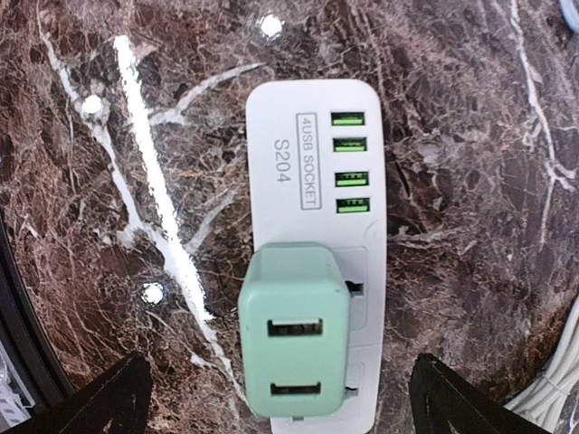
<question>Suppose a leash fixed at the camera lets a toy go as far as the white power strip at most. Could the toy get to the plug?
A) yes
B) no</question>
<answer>A</answer>
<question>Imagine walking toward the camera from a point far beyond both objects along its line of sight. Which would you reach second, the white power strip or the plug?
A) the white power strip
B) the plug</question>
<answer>B</answer>
